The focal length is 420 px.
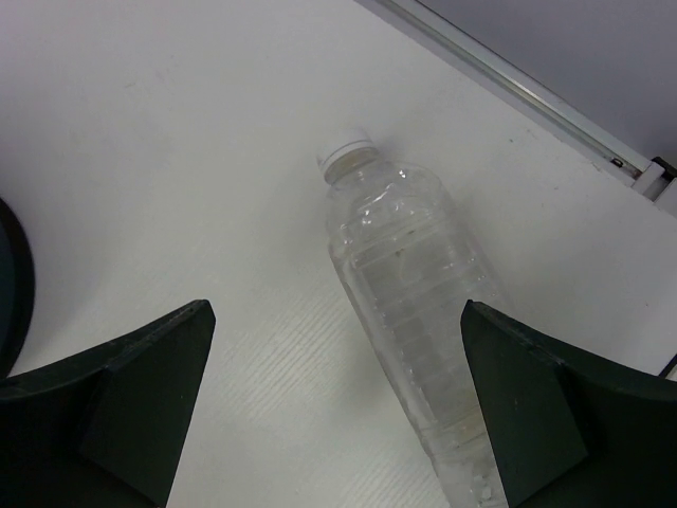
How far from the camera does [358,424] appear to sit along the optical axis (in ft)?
0.935

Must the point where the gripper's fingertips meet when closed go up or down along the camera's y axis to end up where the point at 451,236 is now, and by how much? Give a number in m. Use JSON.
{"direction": "up", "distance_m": 0.029}

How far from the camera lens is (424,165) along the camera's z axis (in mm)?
309

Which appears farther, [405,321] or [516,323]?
[405,321]

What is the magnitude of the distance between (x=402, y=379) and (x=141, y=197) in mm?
256

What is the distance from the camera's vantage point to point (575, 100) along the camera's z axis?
33.0 cm

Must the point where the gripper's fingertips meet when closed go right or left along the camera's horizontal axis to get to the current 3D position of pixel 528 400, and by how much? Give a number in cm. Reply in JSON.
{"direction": "right", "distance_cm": 4.5}

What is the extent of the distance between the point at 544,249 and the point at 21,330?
1.331ft

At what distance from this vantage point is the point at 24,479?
2.56 inches

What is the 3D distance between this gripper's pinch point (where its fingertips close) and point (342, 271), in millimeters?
88

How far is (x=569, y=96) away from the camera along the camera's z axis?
1.089 ft

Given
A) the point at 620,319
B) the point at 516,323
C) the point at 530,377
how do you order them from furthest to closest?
the point at 620,319
the point at 516,323
the point at 530,377

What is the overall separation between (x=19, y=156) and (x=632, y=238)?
1.628ft

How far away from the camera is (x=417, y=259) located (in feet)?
0.731

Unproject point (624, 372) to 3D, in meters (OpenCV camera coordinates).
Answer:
(0.058, 0.024, 0.083)

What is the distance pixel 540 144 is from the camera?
29.8cm

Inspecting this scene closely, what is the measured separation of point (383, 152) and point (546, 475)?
25.8 cm

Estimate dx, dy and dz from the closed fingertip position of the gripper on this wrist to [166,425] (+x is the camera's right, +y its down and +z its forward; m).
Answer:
(-0.045, 0.026, -0.038)

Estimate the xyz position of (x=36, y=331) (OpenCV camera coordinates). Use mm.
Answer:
(-242, 64, 334)

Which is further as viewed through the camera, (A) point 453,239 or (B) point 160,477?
(A) point 453,239

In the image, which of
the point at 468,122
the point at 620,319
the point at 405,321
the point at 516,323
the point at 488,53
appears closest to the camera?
the point at 516,323

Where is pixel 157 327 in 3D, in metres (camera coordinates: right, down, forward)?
(-0.049, 0.021, 0.113)

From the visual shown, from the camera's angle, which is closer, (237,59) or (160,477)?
(160,477)

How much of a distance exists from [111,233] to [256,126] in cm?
14.7

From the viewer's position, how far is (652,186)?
30.1cm

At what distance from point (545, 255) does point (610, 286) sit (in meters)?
0.046

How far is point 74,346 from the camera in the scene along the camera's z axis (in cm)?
32.7
